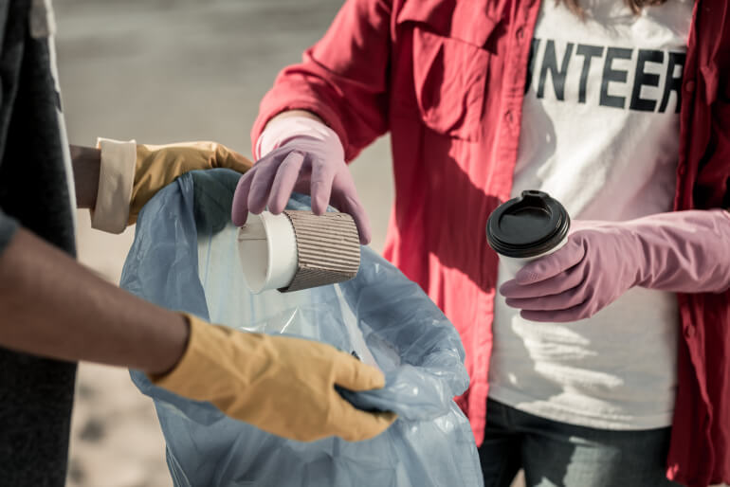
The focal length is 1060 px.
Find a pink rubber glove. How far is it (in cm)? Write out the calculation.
Pixel: (299, 173)
Endpoints: (253, 165), (354, 183)
Apparent span = sqrt((354 - 253)^2 + (183 - 165)^2) = 103 px
Real span ≈ 11.0 cm
Distance = focal length * real span / apparent span = 1060 * 11.0 / 103 = 113.2 cm
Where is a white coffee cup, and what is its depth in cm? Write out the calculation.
Pixel: (527, 229)
Endpoints: (495, 250), (562, 206)
Apparent span = sqrt((562 - 495)^2 + (250 - 206)^2) = 80 px
Real span ≈ 8.2 cm
Distance = focal length * real span / apparent span = 1060 * 8.2 / 80 = 108.7 cm
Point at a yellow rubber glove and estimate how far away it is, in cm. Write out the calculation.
Pixel: (277, 384)
Endpoints: (180, 359), (394, 414)
Apparent span = sqrt((394 - 180)^2 + (414 - 359)^2) = 221 px
Real span ≈ 18.4 cm
Distance = focal length * real span / apparent span = 1060 * 18.4 / 221 = 88.3 cm
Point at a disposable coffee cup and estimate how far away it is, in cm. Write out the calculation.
Pixel: (298, 250)
Endpoints: (239, 254), (359, 246)
Apparent span = sqrt((359 - 239)^2 + (254 - 246)^2) = 120 px
Real span ≈ 12.0 cm
Distance = focal length * real span / apparent span = 1060 * 12.0 / 120 = 106.0 cm
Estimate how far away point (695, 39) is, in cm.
115.6
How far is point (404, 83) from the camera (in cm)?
133.4
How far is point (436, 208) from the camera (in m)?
1.324
